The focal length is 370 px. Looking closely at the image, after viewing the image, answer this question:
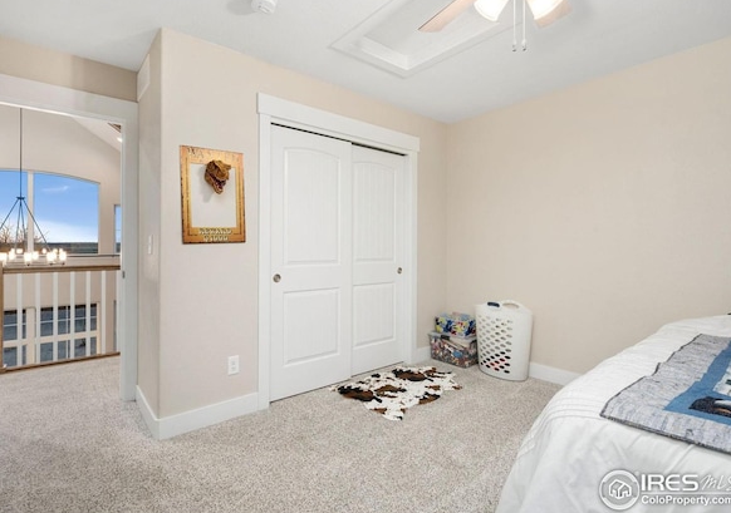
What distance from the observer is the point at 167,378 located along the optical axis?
83.1 inches

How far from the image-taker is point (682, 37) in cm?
231

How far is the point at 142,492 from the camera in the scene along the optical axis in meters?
1.59

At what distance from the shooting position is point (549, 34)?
228cm

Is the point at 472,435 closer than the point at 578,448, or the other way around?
the point at 578,448

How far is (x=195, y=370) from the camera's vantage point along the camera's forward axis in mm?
2217

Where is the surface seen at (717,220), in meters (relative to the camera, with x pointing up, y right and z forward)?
(0.22, 2.14, 2.36)

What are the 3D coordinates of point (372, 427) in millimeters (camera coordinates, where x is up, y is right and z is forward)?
(-1046, 39, 2254)

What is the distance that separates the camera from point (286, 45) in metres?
2.35

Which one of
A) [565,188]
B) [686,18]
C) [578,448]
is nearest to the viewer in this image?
[578,448]

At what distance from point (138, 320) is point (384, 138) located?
2401 millimetres

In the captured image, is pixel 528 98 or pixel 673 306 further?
pixel 528 98

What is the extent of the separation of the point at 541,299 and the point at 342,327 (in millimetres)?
1684

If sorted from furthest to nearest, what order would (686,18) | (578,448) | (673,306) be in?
(673,306)
(686,18)
(578,448)

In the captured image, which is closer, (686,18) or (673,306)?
(686,18)

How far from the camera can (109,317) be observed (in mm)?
5760

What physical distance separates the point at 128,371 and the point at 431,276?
2685mm

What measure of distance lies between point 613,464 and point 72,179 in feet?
25.1

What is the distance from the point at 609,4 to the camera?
6.55ft

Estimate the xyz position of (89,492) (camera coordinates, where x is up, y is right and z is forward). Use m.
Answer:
(-1.05, -1.22, 1.58)

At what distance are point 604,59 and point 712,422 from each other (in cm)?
253

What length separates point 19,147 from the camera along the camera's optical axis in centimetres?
540

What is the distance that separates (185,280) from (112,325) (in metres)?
4.83
